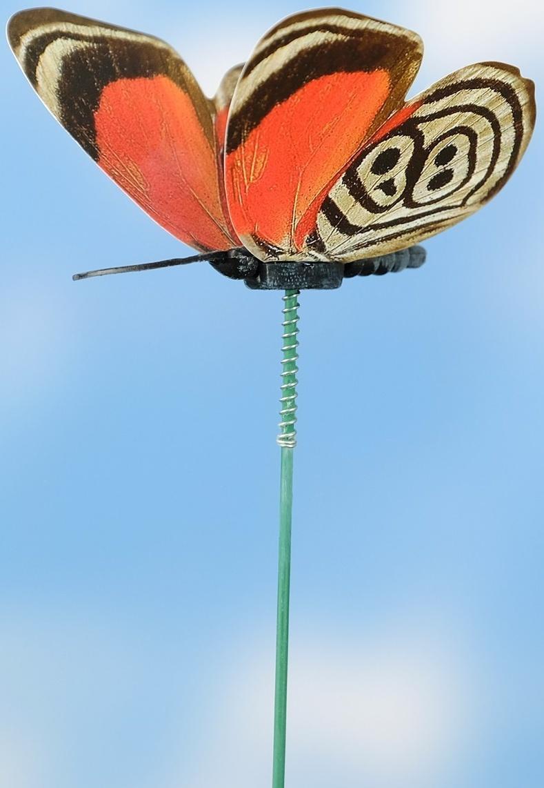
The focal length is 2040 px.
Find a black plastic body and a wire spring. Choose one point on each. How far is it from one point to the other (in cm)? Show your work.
Black plastic body: pixel (311, 270), depth: about 38.3 cm
Wire spring: pixel (289, 370), depth: about 39.3 cm
Difference in the image plane: about 1.9 cm
Depth difference = 39.3 - 38.3 = 1.0 cm
Distance = sqrt(difference in the image plane^2 + depth difference^2) = sqrt(1.9^2 + 1.0^2) = 2.1 cm
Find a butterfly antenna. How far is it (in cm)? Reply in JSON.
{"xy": [152, 266], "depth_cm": 38.1}
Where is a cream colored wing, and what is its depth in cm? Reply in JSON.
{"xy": [429, 164], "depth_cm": 36.9}
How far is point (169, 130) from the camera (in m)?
0.377
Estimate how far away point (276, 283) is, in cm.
38.3
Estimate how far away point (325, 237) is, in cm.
37.4
